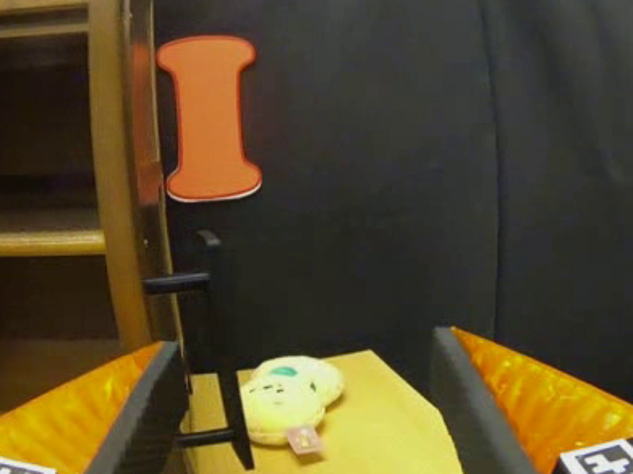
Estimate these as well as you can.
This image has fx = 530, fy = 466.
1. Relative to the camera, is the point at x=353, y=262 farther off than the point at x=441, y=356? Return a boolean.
true
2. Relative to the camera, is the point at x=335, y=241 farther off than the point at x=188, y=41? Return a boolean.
true
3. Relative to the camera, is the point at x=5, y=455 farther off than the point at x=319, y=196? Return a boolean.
false
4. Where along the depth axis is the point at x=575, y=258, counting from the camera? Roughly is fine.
Close to 0.81 metres.
